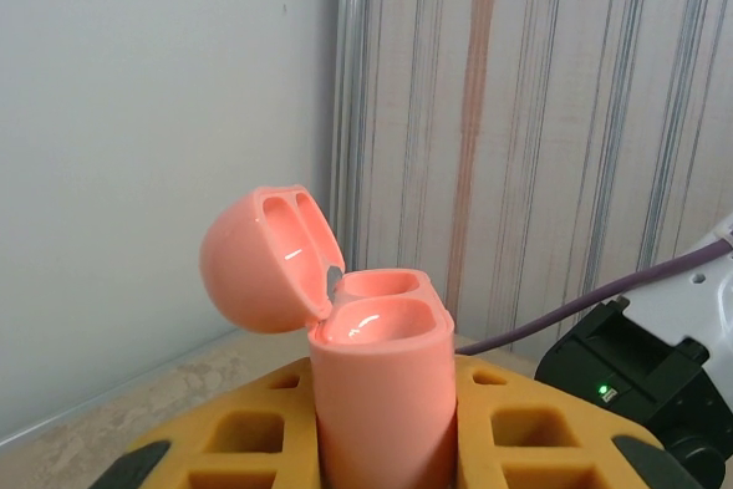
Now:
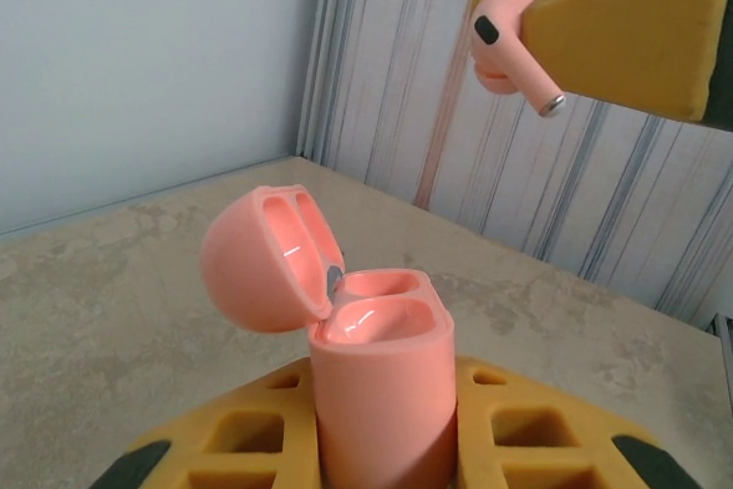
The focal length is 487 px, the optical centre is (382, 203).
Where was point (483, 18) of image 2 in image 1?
moved
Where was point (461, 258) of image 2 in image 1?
hidden
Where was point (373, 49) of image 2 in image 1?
[386, 185]
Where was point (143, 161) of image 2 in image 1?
[189, 317]
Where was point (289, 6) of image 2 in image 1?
[307, 158]
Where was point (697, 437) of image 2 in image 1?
out of view
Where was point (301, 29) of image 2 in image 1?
[320, 174]
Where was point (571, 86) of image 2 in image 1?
moved
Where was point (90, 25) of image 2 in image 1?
[140, 212]
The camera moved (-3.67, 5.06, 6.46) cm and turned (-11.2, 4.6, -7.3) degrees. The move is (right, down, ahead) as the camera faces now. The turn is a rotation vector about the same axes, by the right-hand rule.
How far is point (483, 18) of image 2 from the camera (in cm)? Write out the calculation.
In image 1: it moved, so can't triangulate
Depth by eye: about 9.7 cm
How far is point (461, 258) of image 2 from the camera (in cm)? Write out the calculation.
In image 1: hidden, so can't triangulate
Depth by eye: about 67.5 cm
